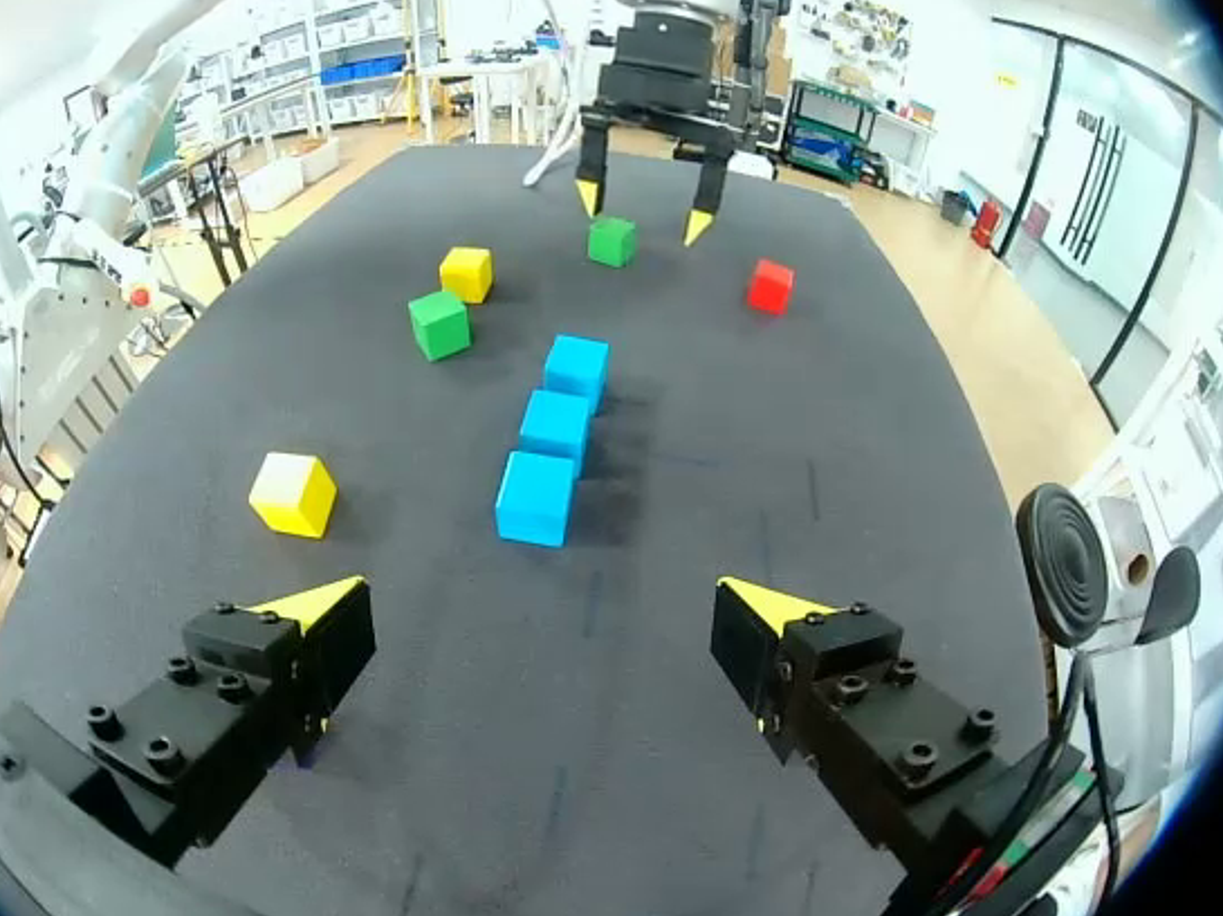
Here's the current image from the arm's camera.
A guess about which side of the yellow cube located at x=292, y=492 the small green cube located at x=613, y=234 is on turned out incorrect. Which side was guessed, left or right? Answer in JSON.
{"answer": "left"}
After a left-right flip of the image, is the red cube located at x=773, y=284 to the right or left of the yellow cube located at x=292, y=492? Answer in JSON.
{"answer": "left"}
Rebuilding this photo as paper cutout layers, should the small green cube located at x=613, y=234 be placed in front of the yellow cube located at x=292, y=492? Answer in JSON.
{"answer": "no"}
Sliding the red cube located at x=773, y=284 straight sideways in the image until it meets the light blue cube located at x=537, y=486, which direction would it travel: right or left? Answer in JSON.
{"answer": "left"}
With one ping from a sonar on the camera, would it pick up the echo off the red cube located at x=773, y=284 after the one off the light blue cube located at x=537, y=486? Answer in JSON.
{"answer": "yes"}
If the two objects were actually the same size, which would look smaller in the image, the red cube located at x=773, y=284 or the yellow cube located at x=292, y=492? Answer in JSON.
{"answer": "the red cube"}
